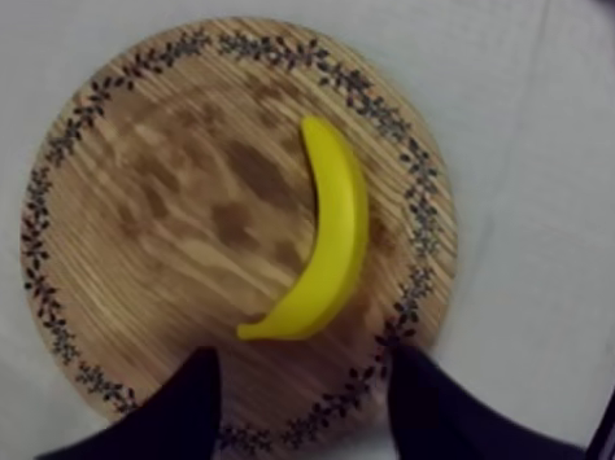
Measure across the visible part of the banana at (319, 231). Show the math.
Actual size ≈ 14.2 cm
Opposite edges: (286, 340), (347, 144)
Size in pixels = √((347 - 286)² + (340 - 144)²) = 205 px
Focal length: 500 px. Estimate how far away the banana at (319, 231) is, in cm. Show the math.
Distance = focal length · actual size / size in pixels = 500 · 14.2 / 205 = 34.6 cm
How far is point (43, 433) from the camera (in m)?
0.385
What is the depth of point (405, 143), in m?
0.349
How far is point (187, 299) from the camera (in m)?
0.369
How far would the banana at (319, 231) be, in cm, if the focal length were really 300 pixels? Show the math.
Distance = focal length · actual size / size in pixels = 300 · 14.2 / 205 = 20.8 cm
